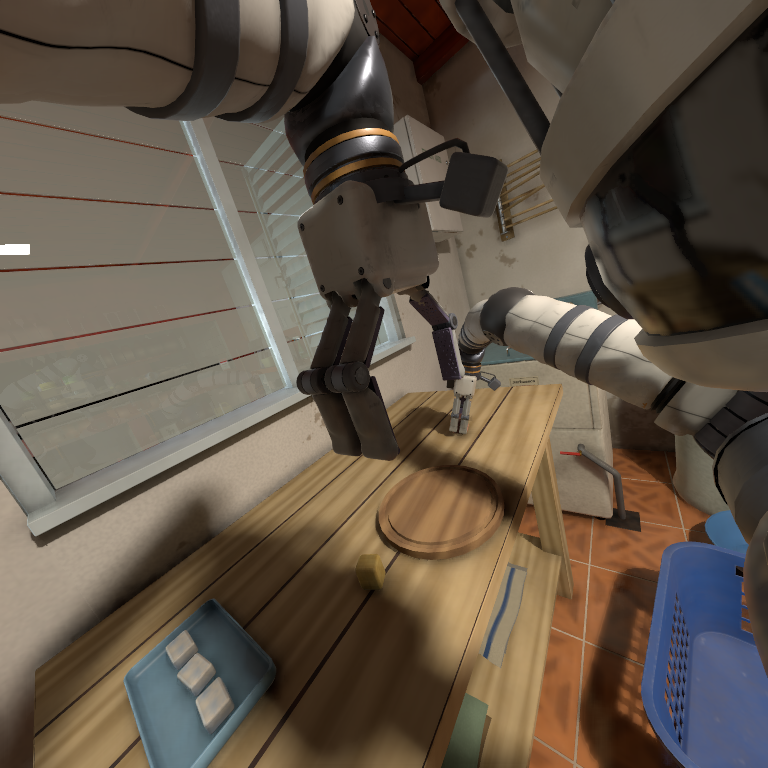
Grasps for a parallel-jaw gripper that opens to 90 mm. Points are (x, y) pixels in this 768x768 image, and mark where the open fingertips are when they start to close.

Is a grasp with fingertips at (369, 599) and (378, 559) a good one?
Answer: Yes

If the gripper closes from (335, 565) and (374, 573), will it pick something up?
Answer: No

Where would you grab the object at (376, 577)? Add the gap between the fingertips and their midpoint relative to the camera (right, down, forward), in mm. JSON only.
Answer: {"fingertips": [[357, 596], [385, 560]], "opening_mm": 65, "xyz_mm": [-18, 289, 430]}

